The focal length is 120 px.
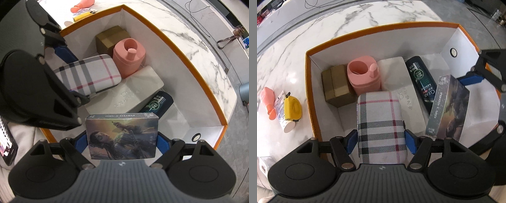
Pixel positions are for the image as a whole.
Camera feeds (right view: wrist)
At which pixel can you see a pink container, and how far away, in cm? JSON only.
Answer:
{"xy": [364, 75], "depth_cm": 17.3}

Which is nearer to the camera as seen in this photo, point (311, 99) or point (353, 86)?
point (311, 99)

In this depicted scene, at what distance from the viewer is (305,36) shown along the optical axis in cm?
28.8

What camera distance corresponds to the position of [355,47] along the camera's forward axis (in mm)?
169

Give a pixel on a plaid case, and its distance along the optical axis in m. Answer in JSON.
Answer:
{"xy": [381, 124], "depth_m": 0.143}

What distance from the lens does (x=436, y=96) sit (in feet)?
0.49

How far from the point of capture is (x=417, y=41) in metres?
0.20

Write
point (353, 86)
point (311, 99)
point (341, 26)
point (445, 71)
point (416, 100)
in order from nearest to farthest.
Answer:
point (311, 99)
point (353, 86)
point (416, 100)
point (445, 71)
point (341, 26)

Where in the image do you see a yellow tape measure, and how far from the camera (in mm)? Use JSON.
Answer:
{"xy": [293, 109], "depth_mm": 196}

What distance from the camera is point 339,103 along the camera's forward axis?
0.21m

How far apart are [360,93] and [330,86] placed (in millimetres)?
53

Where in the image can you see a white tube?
(283,114)

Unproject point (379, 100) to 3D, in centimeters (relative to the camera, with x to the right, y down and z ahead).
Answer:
(-0.3, -0.6, 15.8)

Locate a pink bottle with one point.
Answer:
[268, 99]

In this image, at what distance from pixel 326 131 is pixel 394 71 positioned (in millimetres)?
162

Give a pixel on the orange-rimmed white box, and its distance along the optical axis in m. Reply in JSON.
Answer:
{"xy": [365, 33], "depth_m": 0.149}

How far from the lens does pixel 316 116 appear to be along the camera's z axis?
126 millimetres

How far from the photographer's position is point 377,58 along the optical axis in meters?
0.22

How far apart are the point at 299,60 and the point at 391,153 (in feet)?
1.14

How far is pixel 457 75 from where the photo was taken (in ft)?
0.80

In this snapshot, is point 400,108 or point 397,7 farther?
point 397,7

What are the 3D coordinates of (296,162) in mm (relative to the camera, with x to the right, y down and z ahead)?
(-54, 36, 51)

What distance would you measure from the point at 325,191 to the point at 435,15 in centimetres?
54.2
